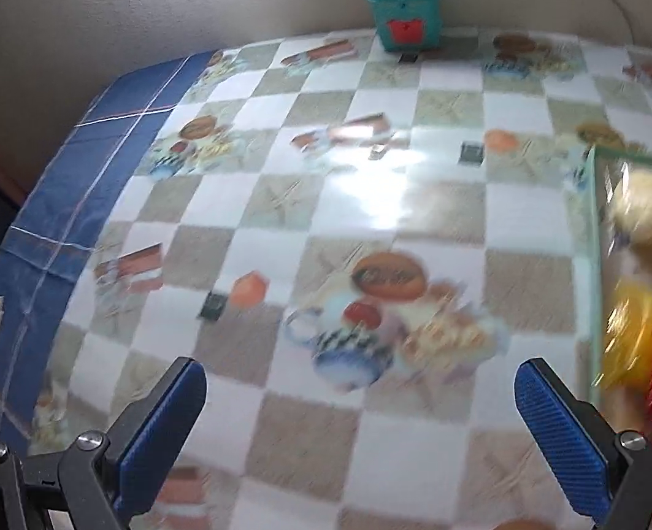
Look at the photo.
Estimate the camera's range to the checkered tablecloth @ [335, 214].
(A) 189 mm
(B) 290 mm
B
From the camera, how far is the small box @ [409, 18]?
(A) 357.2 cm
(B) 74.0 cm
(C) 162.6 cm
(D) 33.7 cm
D
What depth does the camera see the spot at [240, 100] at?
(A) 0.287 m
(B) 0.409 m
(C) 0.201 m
B
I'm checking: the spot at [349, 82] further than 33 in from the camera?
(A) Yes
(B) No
B
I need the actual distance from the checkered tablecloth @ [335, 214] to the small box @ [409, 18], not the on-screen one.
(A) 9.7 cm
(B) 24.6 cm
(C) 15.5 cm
B
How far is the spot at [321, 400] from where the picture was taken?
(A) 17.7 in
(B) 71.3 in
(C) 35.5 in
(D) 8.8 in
D
